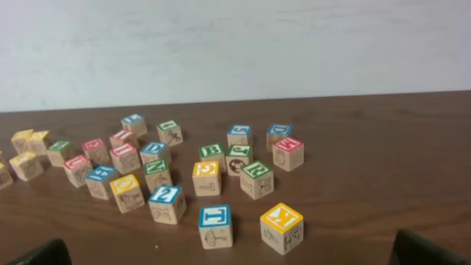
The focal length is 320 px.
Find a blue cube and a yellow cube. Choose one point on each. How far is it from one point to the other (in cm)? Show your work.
Blue cube: pixel (215, 225), depth ≈ 29.8 cm
Yellow cube: pixel (282, 228), depth ≈ 28.6 cm
Difference across the image ≈ 6.1 cm
Depth difference = 29.8 - 28.6 = 1.2 cm
Distance = sqrt(difference across the image^2 + depth difference^2) = sqrt(6.1^2 + 1.2^2) = 6.2 cm
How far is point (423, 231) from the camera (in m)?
0.300
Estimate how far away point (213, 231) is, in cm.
30.0
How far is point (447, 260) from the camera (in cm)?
7.2
